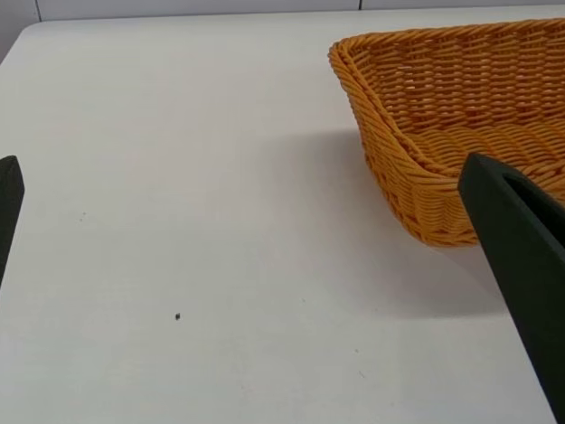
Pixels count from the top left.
Not the pixel distance, the real one: how far is the spot at <256, 392> from the spot at <167, 77>?

36.3cm

Distance of the spot at <275, 359> from the lens?

34.4cm

From the camera, how far is the spot at <256, 392>?

32.7cm

How much distance separates the camera from the spot at <80, 196>?

43.9cm

what depth is the spot at <353, 80> at

42.2cm

